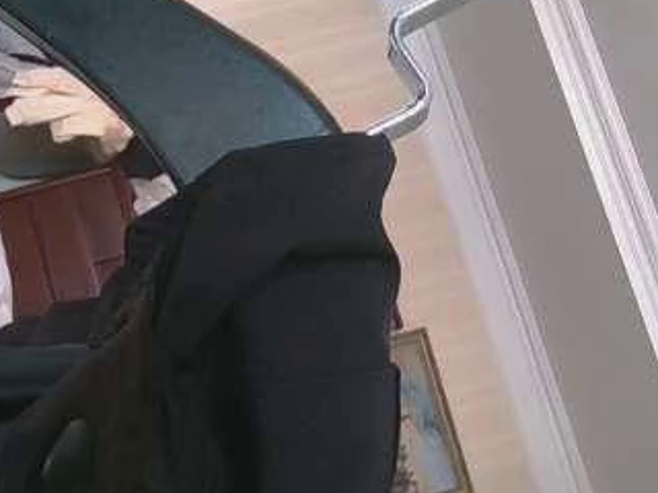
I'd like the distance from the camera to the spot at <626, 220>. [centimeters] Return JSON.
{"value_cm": 297.4}
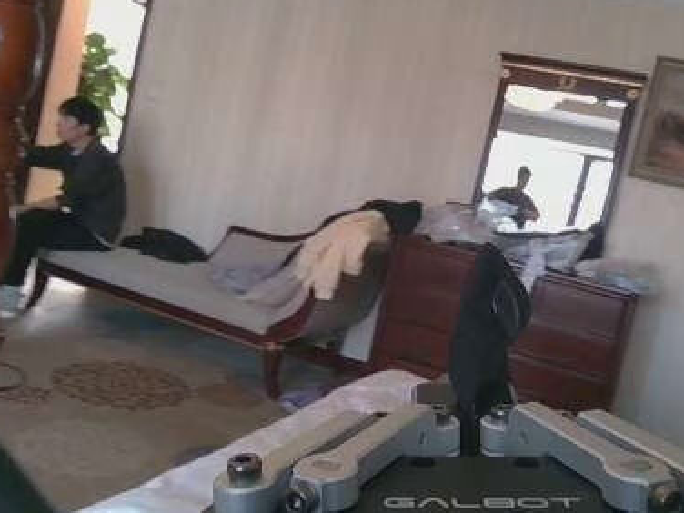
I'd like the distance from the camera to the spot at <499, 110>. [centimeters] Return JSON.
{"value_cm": 365.7}
